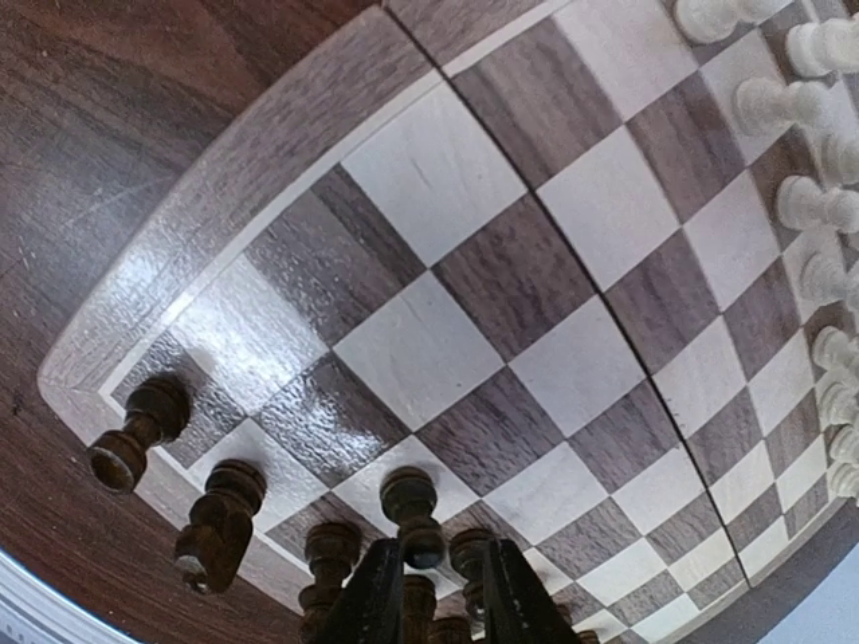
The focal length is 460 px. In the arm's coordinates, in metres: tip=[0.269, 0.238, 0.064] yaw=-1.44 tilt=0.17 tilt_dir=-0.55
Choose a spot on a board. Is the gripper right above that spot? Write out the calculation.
Board: at (404, 176)
Spot straight below the gripper: (438, 530)
Offset right in the image ≈ -0.004 m
Offset up in the image ≈ 0.080 m
Image right, in the arm's axes = (cos(yaw), sin(yaw)) = (cos(-1.44), sin(-1.44)) = (0.130, -0.991)
Image up, in the arm's axes = (-sin(yaw), cos(yaw)) = (0.991, 0.130)
Move = offset right × image right + offset up × image up = -0.004 × (0.130, -0.991) + 0.080 × (0.991, 0.130) = (0.079, 0.014) m
Target = tip + move = (0.269, 0.238) + (0.079, 0.014) = (0.348, 0.252) m
Length of the move = √(0.079² + 0.014²) = 0.080 m
Lined up (within 0.02 m)? 0.080 ≥ 0.02, so no
